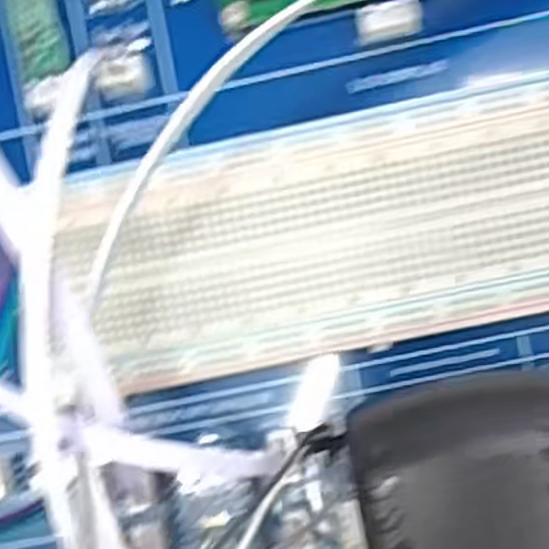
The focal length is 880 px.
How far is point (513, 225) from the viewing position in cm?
20.6

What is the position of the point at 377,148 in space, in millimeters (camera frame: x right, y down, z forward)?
(25, -29, 212)

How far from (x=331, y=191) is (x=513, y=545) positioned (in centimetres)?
9.1

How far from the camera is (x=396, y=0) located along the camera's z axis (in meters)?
0.218

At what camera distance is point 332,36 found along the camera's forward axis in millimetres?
219

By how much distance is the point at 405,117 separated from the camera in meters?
0.213

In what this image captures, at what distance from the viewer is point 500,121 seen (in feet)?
0.683

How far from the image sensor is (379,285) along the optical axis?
20.8 cm

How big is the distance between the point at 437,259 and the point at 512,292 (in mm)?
19

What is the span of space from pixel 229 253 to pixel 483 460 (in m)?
0.078

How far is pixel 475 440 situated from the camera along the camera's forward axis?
176 millimetres

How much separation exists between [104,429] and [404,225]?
0.085 m

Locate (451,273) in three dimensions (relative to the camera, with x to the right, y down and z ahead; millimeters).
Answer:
(42, 0, 206)

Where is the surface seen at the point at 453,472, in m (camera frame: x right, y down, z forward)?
(0.037, 0.040, 0.175)

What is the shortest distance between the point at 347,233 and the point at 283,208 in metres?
0.016

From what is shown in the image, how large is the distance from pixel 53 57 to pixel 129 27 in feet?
0.068

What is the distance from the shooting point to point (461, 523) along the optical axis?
0.572ft

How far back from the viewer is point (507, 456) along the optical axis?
0.570 ft
